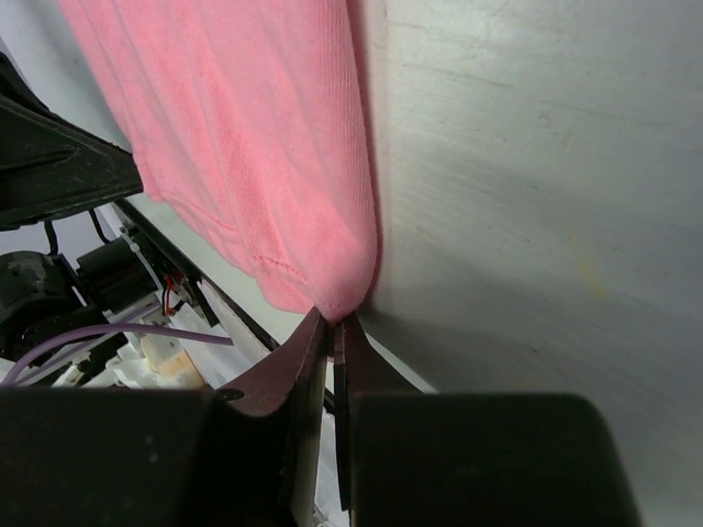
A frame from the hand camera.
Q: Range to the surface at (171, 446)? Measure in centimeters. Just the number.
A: 3.1
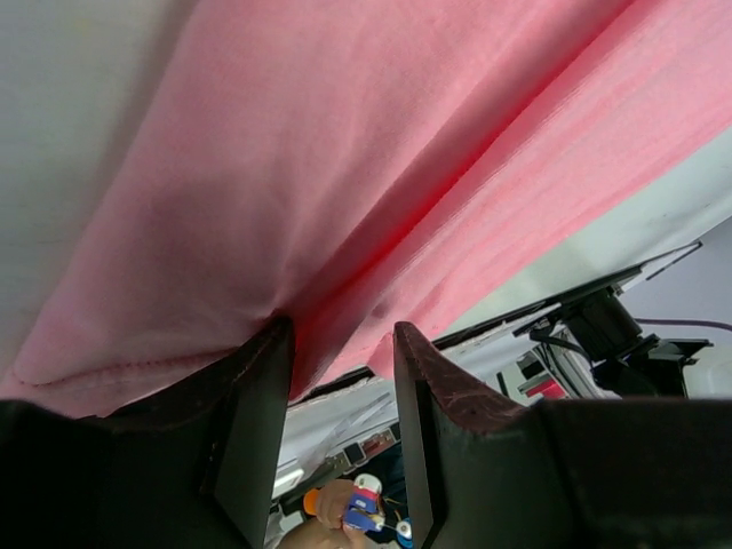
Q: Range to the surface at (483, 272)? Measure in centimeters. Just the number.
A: 21.1
